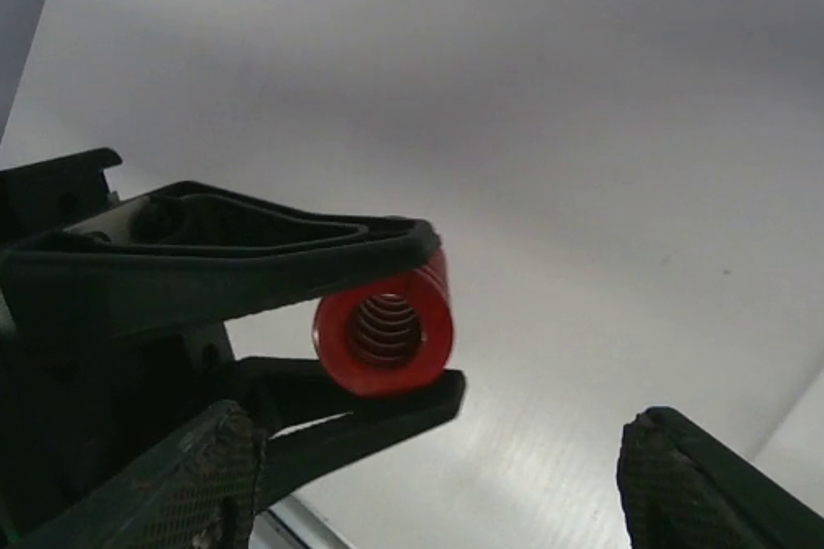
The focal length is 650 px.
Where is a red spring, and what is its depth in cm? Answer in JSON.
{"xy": [384, 334], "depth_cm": 13.7}
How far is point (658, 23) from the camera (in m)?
0.287
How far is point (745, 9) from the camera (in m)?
0.270
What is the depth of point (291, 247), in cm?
13.0
